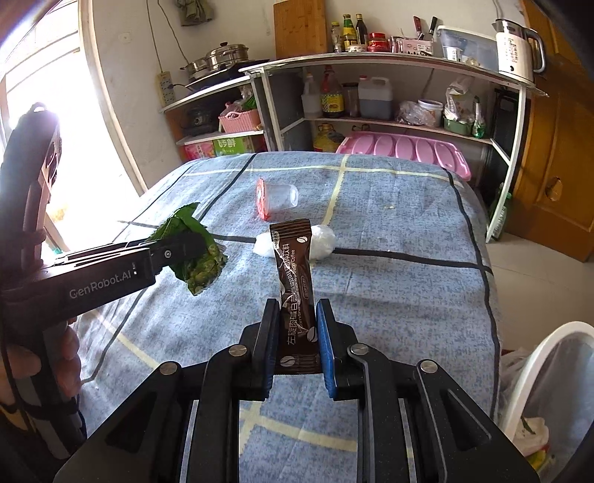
Question: Compute the depth of the surface at 162,85 in camera coordinates.
Answer: 0.913m or so.

Question: dist the surface at 357,220 to the surface at 269,218?
Answer: It comes to 0.099m.

Question: Along the viewing direction, how far away is the surface at 187,190?
Answer: About 0.366m from the camera.

